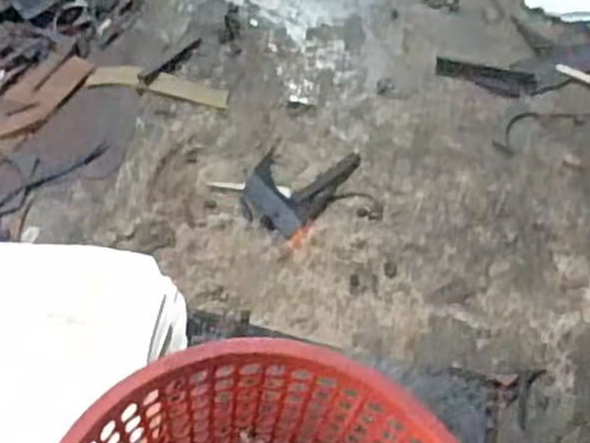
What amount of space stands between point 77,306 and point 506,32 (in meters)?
0.68

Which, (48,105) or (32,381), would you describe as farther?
(48,105)

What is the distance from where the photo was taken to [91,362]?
60.0 centimetres

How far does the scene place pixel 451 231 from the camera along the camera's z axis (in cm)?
83.8

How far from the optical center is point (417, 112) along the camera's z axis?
0.93m

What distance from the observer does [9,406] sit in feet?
1.88

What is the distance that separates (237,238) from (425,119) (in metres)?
0.28

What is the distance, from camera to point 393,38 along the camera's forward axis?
99.1 centimetres

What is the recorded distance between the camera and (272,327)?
761mm

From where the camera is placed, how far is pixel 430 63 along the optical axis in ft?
3.19

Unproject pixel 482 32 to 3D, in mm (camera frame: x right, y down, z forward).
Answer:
(237, -240, 1014)

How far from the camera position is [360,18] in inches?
39.68

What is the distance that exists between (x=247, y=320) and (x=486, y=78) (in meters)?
0.45

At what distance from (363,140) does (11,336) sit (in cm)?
47.1

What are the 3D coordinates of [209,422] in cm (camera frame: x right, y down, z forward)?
(-6.0, 14.1, 50.6)

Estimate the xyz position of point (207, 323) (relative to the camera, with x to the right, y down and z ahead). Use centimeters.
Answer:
(-9.1, 10.6, 75.6)

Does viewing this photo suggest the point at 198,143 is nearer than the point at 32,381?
No

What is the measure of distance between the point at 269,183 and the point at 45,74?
33.9 cm

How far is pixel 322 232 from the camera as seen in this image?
826 millimetres

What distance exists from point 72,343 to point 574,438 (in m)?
0.47
